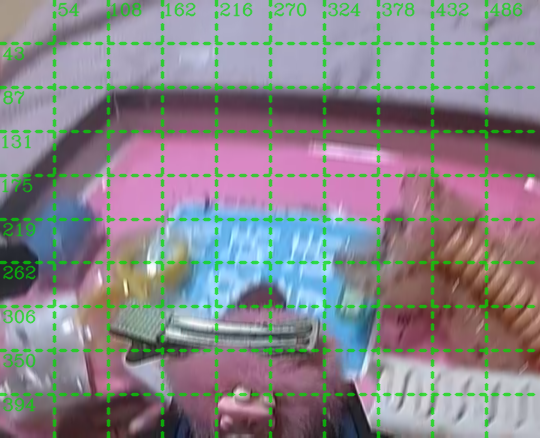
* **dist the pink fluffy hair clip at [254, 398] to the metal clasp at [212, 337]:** 19 millimeters
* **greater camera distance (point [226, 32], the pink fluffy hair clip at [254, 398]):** point [226, 32]
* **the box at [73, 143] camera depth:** 301 millimeters
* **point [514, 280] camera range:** 172 millimeters
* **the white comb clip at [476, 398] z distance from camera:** 140 millimeters
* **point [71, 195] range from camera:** 301 millimeters
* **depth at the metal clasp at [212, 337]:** 108 millimeters
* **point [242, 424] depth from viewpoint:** 93 millimeters
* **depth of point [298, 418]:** 96 millimeters
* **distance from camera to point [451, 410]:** 138 millimeters
